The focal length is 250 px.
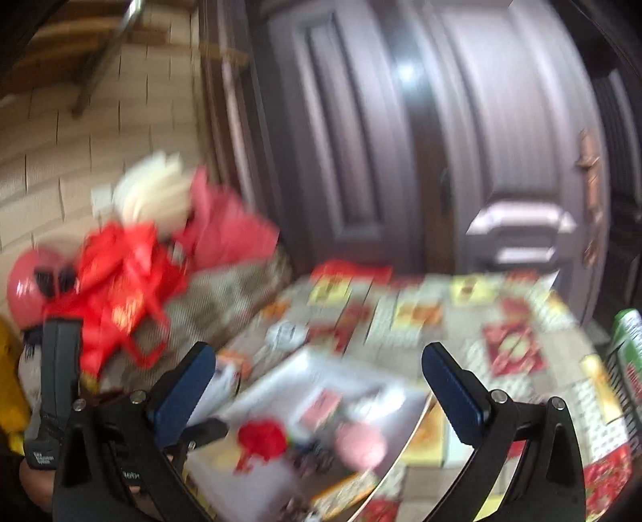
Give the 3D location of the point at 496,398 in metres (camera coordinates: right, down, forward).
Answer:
(0.062, 0.044, 0.060)

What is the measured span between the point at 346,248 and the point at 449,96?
2.488ft

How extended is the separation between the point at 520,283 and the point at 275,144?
956mm

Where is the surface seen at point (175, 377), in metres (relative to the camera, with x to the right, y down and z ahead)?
(-0.054, 0.040, 0.076)

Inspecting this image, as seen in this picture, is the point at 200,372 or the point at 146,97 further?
the point at 146,97

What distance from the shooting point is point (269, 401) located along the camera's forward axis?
1.229ft

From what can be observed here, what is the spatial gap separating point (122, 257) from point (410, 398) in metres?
0.630

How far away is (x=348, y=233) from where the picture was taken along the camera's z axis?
101.5 centimetres

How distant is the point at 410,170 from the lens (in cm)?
77.9

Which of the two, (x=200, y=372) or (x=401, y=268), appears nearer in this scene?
(x=200, y=372)

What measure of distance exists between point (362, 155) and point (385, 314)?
1.991 ft

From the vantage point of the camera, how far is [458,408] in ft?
0.229

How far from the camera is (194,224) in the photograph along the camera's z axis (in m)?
0.718

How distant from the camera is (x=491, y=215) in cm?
72.6

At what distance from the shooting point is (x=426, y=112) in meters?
0.587

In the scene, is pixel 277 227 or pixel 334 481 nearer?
pixel 334 481

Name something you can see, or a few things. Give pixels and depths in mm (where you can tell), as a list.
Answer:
- red bag (120,297): 417 mm
- pink helmet (28,293)
- brick wall (60,169)

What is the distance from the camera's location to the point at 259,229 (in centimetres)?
77.1
